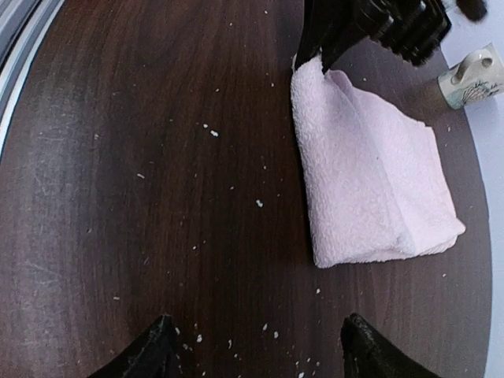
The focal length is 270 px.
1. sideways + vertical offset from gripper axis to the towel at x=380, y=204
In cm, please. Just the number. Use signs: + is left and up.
(-7.2, +1.9)
